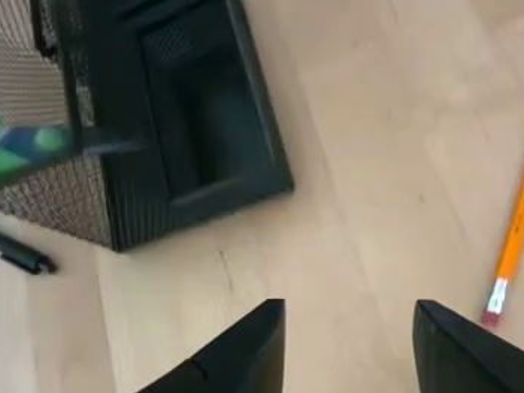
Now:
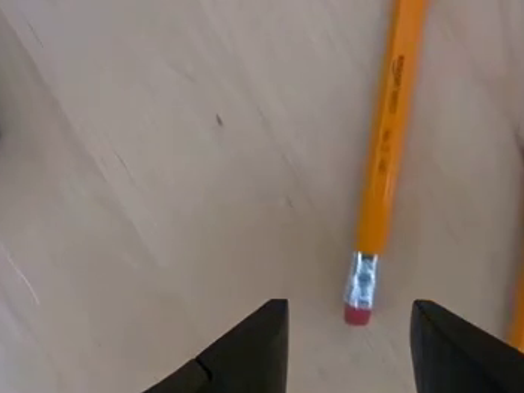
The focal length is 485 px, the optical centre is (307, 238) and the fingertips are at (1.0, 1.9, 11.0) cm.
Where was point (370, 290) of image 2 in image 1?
[500, 301]
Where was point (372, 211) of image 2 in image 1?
[508, 254]
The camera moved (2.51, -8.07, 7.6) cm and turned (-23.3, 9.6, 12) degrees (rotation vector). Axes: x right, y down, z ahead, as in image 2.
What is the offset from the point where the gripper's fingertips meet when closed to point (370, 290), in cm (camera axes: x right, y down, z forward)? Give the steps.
In image 1: (500, 301)
Lens distortion: small
Without the rotation = (500, 301) rotated by (23.3, -9.6, -12) degrees = (405, 69)
Disparity in y = 69 − 290 = -221 px
Pixels from centre = 69 − 238 = -169 px
Depth = (focal length × move down − pixels from centre × move ahead) / disparity = (485 × (-8.07) − (-169) × 7.6) / (-221) = (-3913.95 − (-1284.4)) / (-221) = -2629.55 / (-221) = 11.9 cm
Right of the camera = (x − centre x) × depth / focal length = (370 − 307) × 11.9 / 485 = 1.5 cm
Down from the camera = (y − centre y) × depth / focal length = (290 − 238) × 11.9 / 485 = 1.3 cm
From the fingertips = (right, down, depth) − fingertips = (1.5, 1.3, 11.9) − (1.0, 1.9, 11.0) = (0.5, -0.6, 0.9) cm
Between the fingers? maybe
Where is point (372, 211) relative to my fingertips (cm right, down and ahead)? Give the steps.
In image 1: (508, 254)
Lens distortion: small
Without the rotation = (508, 254) rotated by (23.3, -9.6, -12) degrees = (409, 17)
Disparity in y = 17 − 211 = -194 px
Pixels from centre = 17 − 238 = -221 px
Depth = (focal length × move down − pixels from centre × move ahead) / disparity = (485 × (-8.07) − (-221) × 7.6) / (-194) = (-3913.95 − (-1679.6)) / (-194) = -2234.35 / (-194) = 11.5 cm
Right of the camera = (x − centre x) × depth / focal length = (372 − 307) × 11.5 / 485 = 1.5 cm
Down from the camera = (y − centre y) × depth / focal length = (211 − 238) × 11.5 / 485 = -0.6 cm
From the fingertips = (right, down, depth) − fingertips = (1.5, -0.6, 11.5) − (1.0, 1.9, 11.0) = (0.5, -2.5, 0.5) cm
Between the fingers? no
